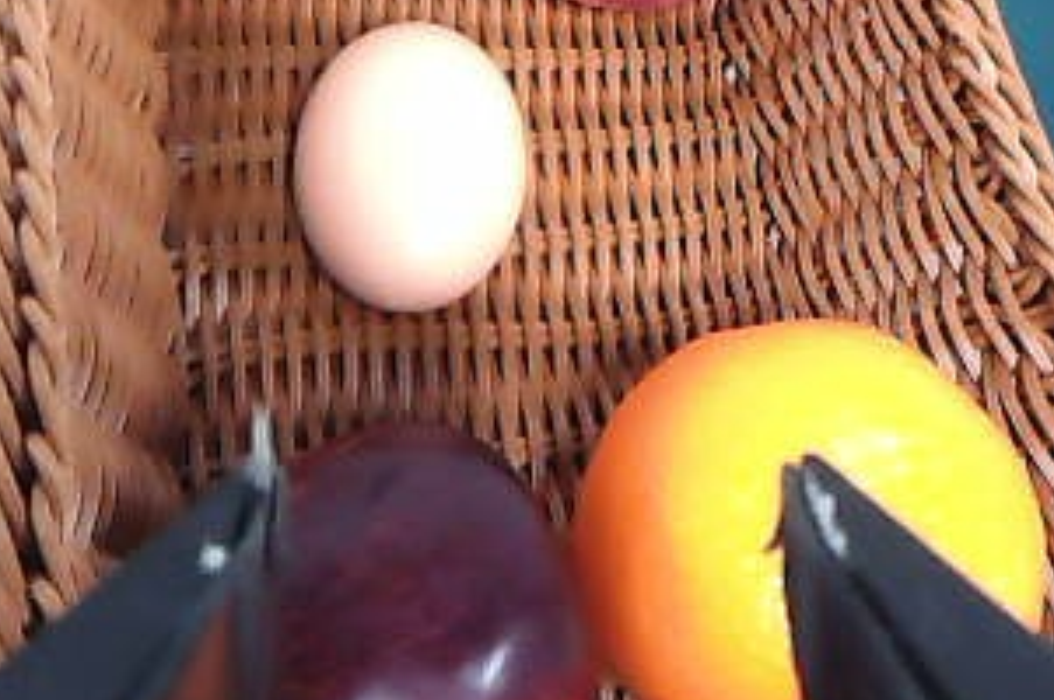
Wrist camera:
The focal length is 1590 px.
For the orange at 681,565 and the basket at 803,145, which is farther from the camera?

The basket.

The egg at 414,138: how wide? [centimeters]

Approx. 4.3 centimeters.

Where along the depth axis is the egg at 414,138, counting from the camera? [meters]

Approx. 0.290 meters.

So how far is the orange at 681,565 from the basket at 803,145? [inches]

Approx. 4.9 inches.

